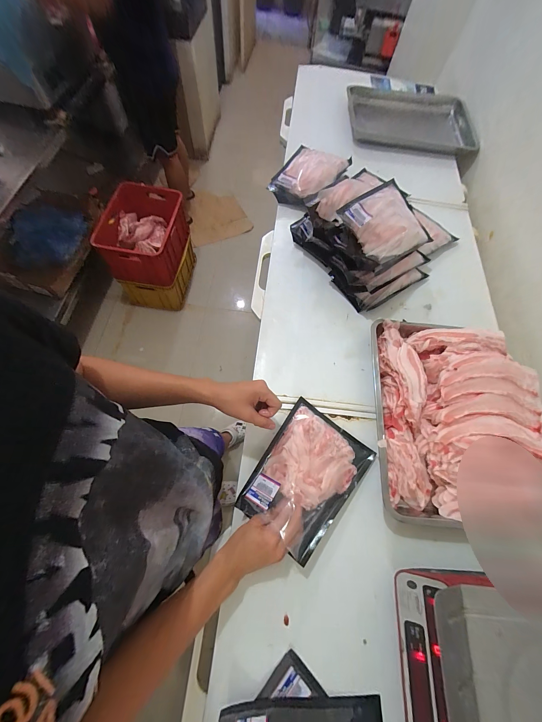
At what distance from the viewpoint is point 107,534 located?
26.1cm

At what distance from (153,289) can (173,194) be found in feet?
1.856

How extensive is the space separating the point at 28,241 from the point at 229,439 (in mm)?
1535

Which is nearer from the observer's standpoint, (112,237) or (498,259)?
(498,259)

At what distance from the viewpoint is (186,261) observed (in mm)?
1820

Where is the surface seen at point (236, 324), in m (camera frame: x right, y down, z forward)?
(-0.235, -0.256, 1.886)

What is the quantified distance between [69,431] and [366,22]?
2.418m

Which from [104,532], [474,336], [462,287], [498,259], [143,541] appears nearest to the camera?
[104,532]

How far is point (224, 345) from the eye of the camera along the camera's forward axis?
1.957 metres

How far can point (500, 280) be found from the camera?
817mm

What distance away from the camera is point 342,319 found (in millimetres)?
691

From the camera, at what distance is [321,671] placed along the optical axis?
41.4cm

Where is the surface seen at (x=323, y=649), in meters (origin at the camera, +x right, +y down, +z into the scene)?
(0.089, 0.484, 0.429)

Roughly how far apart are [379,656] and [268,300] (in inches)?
29.01

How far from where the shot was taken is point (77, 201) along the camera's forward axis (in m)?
1.581

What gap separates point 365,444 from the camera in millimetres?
555

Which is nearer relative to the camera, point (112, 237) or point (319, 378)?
point (319, 378)

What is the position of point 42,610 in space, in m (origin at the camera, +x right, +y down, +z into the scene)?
(-0.161, 0.177, 0.190)

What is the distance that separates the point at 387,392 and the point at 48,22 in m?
2.019

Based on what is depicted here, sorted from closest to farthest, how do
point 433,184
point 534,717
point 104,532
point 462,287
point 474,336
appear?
point 104,532, point 534,717, point 474,336, point 462,287, point 433,184

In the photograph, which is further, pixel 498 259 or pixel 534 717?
pixel 498 259

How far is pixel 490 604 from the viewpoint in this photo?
14.69 inches

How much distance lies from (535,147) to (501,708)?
4.500ft
